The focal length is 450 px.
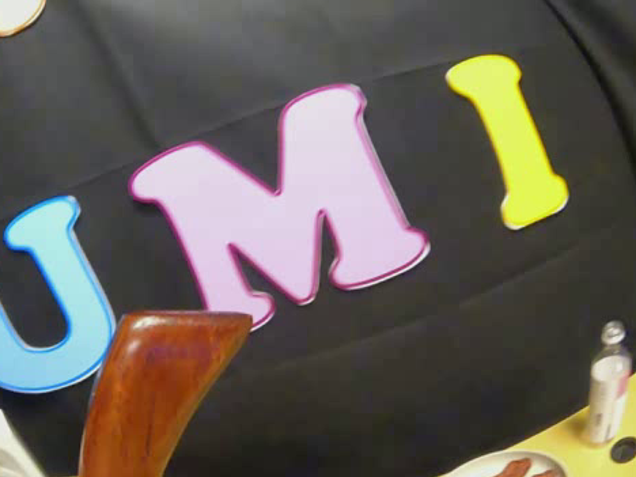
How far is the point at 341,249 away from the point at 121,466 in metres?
0.553

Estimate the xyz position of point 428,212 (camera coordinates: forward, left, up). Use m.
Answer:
(0.647, -0.174, 0.046)

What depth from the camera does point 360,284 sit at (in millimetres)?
635

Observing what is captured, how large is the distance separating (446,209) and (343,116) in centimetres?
21.5

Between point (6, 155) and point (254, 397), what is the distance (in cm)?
57.0

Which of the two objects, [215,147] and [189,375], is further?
[215,147]

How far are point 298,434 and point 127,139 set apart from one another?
22.47 inches

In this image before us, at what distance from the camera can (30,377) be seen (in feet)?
1.714

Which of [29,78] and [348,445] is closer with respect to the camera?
[29,78]

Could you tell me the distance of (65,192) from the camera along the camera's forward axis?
0.544 m

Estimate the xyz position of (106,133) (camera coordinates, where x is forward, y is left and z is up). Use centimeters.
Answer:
(55.2, 28.6, 17.7)

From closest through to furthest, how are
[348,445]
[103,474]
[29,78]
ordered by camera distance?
1. [103,474]
2. [29,78]
3. [348,445]

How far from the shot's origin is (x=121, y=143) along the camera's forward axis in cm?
55.8

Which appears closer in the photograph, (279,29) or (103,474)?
(103,474)

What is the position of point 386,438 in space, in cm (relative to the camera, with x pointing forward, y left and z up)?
(66.0, -14.8, -35.6)

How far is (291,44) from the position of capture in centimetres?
60.0

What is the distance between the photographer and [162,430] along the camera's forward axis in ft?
0.279

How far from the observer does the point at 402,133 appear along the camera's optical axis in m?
0.635

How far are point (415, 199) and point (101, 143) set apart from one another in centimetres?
46.5

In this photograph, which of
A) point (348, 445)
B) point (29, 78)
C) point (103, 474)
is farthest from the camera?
point (348, 445)

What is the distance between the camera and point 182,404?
0.089 metres

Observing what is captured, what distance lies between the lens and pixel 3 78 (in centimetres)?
51.2

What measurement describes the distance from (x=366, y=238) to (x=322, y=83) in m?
0.256
